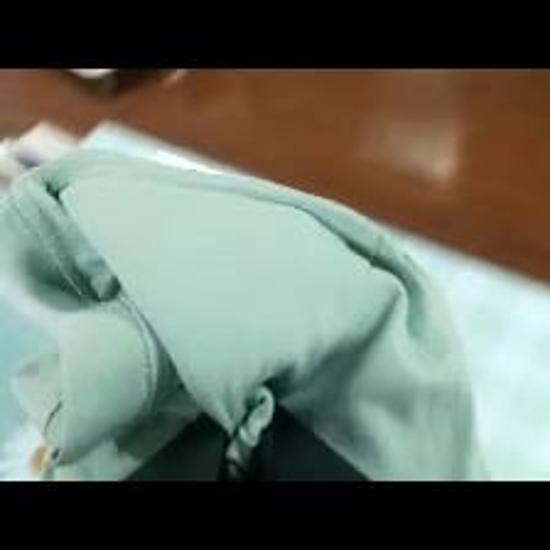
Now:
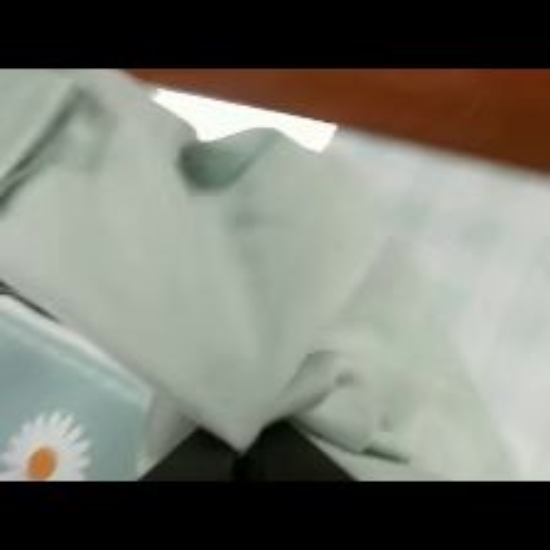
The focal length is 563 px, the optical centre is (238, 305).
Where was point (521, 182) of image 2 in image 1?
[522, 289]
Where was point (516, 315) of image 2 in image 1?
[504, 408]
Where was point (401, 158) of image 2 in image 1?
[416, 247]
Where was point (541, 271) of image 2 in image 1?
[531, 371]
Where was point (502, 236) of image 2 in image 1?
[499, 334]
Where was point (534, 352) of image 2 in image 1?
[516, 445]
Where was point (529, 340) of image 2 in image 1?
[513, 432]
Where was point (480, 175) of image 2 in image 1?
[485, 275]
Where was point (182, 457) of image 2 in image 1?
on the gripper
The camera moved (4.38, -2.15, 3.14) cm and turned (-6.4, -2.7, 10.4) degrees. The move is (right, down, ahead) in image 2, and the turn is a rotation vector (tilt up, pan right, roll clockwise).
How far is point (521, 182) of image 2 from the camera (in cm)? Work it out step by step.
Match in image 1: (522, 289)
Lens distortion: small
With the camera's turn undone = (522, 289) rotated by (6.4, 2.7, -10.4) degrees = (547, 169)
Disparity in x = 547 - 521 = 26 px
Pixels from centre = 547 - 238 = 309 px
Depth = (focal length * move right - pixels from centre * move ahead) / disparity = (563 * 4.38 - 309 * 3.14) / 26 = (2465.94 - 970.26) / 26 = 1495.68 / 26 = 57.5 cm
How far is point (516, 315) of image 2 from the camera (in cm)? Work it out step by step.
Match in image 1: (504, 408)
Lens distortion: small
With the camera's turn undone = (504, 408) rotated by (6.4, 2.7, -10.4) degrees = (543, 294)
Disparity in x = 543 - 516 = 27 px
Pixels from centre = 543 - 238 = 305 px
Depth = (focal length * move right - pixels from centre * move ahead) / disparity = (563 * 4.38 - 305 * 3.14) / 27 = (2465.94 - 957.7) / 27 = 1508.24 / 27 = 55.9 cm
